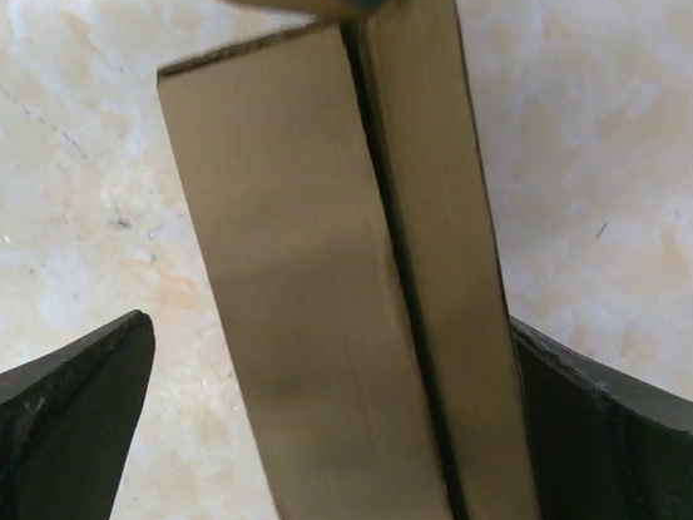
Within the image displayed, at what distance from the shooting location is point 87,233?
0.758 ft

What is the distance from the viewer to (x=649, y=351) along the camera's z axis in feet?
0.801

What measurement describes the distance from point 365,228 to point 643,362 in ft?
0.601

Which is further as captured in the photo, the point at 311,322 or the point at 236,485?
the point at 236,485

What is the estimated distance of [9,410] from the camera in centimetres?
8.0

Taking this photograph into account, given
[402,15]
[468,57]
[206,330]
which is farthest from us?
[206,330]

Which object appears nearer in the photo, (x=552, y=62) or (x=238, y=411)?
(x=552, y=62)

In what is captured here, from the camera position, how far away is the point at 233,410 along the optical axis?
24.8cm

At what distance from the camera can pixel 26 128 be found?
222mm

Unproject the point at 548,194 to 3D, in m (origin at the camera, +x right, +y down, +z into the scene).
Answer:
(0.085, -0.028, 0.230)

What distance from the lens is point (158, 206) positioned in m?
0.229

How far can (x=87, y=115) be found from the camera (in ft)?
0.726

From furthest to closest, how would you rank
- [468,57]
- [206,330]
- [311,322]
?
1. [206,330]
2. [468,57]
3. [311,322]

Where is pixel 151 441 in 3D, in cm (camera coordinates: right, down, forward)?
(-9.1, 8.4, 25.1)

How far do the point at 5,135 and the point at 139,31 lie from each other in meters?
0.073

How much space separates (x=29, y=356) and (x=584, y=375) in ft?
0.775

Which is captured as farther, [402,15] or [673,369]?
[673,369]

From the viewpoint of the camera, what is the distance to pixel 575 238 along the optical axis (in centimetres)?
23.4

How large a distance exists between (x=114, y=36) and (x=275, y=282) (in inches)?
5.92

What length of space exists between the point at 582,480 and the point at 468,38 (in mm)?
177

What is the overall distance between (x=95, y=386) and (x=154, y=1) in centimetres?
16.9

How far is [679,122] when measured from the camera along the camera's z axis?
0.224 metres

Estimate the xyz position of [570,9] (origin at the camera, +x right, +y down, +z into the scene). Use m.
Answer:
(0.090, -0.100, 0.215)
